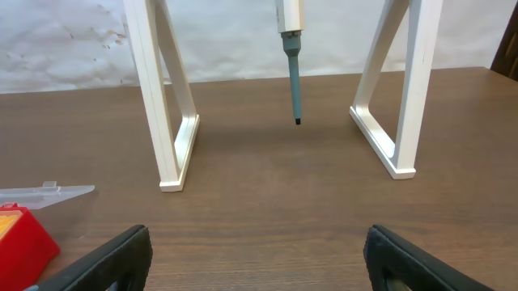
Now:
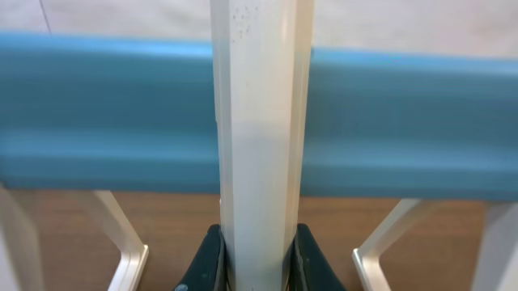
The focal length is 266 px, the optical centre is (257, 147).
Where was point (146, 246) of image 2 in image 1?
[198, 115]
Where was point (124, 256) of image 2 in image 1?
[184, 116]
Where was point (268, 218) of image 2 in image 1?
out of view
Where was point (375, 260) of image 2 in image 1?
[366, 106]
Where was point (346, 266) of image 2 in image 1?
[345, 120]
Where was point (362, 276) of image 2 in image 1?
[358, 118]
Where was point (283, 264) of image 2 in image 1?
on the gripper
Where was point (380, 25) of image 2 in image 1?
out of view
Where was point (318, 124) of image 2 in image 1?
out of view
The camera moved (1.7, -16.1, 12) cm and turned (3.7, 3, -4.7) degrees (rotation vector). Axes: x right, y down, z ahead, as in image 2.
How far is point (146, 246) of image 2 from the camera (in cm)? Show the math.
Match in image 1: (198, 115)
Lens distortion: small
Corrected for the turn = (198, 115) rotated by (-3.7, -3, 4.7) degrees = (186, 127)
Disparity in y = 127 - 246 = -119 px
Pixels from centre = 127 - 147 = -20 px
Depth = (focal length * move down - pixels from centre * move ahead) / disparity = (266 * (-16.1) - (-20) * 12) / (-119) = (-4282.6 - (-240)) / (-119) = -4042.6 / (-119) = 34.0 cm
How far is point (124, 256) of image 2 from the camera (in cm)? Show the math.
Match in image 1: (184, 116)
Lens distortion: small
Corrected for the turn = (184, 116) rotated by (-3.7, -3, 4.7) degrees = (171, 126)
Disparity in y = 126 - 256 = -130 px
Pixels from centre = 126 - 147 = -21 px
Depth = (focal length * move down - pixels from centre * move ahead) / disparity = (266 * (-16.1) - (-21) * 12) / (-130) = (-4282.6 - (-252)) / (-130) = -4030.6 / (-130) = 31.0 cm
